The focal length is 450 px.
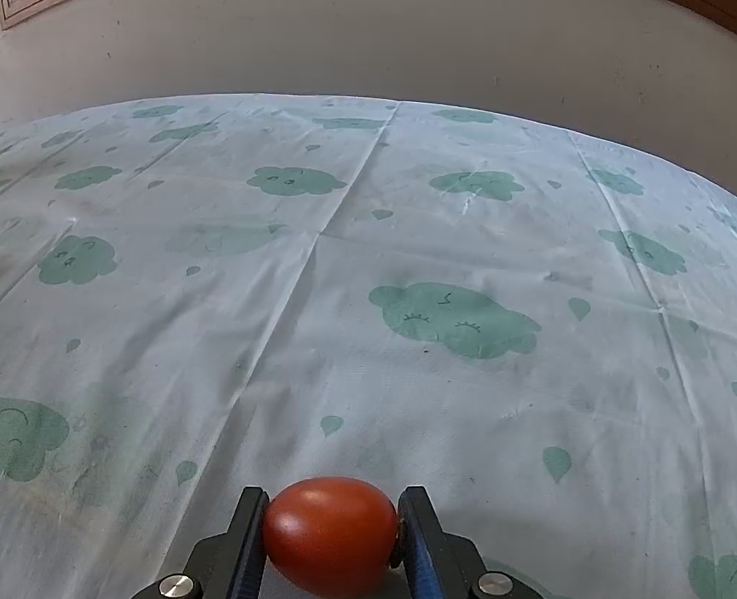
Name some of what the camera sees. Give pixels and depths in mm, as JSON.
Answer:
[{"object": "red tomato", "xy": [330, 536], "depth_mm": 86}]

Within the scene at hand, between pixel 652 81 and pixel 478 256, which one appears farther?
pixel 652 81

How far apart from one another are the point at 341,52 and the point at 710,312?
0.601 m

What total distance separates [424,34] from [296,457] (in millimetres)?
631

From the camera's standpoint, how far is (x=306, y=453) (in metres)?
0.132

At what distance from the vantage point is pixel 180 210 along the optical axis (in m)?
0.252

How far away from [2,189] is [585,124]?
0.730m

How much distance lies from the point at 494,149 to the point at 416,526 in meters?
0.332

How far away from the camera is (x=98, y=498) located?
0.371ft

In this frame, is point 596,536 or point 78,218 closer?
point 596,536

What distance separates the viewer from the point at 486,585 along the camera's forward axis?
68 millimetres

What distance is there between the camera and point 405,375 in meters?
0.159

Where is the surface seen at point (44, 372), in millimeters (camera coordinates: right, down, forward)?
(-136, 25, 152)

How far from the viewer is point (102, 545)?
0.101 meters

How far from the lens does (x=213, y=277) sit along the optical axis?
20.0cm

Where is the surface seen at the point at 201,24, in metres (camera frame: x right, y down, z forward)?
(-0.260, -0.481, 0.619)

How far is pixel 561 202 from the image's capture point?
28.6 centimetres

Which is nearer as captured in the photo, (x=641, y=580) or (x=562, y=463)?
(x=641, y=580)
